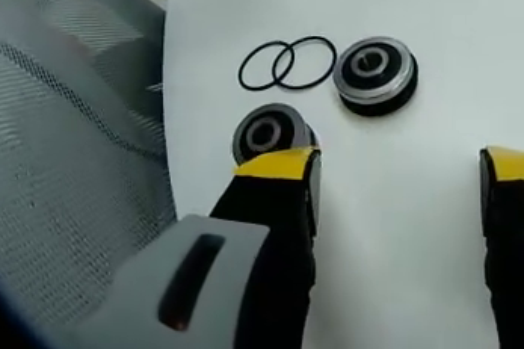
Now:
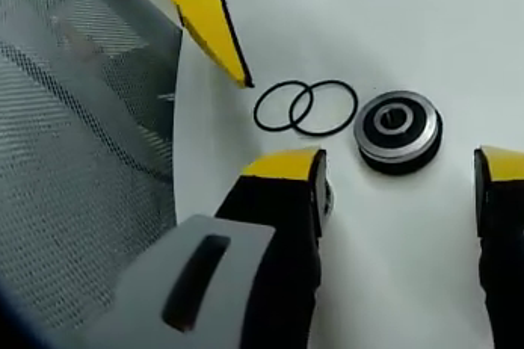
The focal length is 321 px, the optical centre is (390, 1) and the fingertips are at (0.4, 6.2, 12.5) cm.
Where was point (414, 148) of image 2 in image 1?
[391, 88]
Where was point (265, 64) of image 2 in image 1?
[245, 28]
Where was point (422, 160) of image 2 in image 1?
[399, 100]
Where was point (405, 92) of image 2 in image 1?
[380, 38]
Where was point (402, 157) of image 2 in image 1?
[380, 97]
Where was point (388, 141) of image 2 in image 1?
[366, 82]
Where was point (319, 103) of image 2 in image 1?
[300, 59]
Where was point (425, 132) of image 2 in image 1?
[400, 71]
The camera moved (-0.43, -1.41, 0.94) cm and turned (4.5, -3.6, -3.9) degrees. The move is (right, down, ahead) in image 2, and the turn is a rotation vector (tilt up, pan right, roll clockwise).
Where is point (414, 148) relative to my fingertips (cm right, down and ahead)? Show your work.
In image 1: (391, 88)
Lens distortion: too large to triangulate
Depth: about 13.1 cm
Right of the camera: about 1.1 cm
Down from the camera: about 6.5 cm
From the fingertips = (right, down, depth) - fingertips = (1.1, 6.5, 13.1) - (0.4, 6.2, 12.5) = (0.7, 0.3, 0.6) cm
Between the fingers? maybe
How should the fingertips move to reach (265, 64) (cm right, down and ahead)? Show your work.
In image 1: (245, 28)
Lens distortion: too large to triangulate
Depth: about 23.4 cm
Right of the camera: about -9.8 cm
Down from the camera: about 4.9 cm
From the fingertips = (right, down, depth) - fingertips = (-9.8, 4.9, 23.4) - (0.4, 6.2, 12.5) = (-10.2, -1.3, 10.9) cm
Between the fingers? no
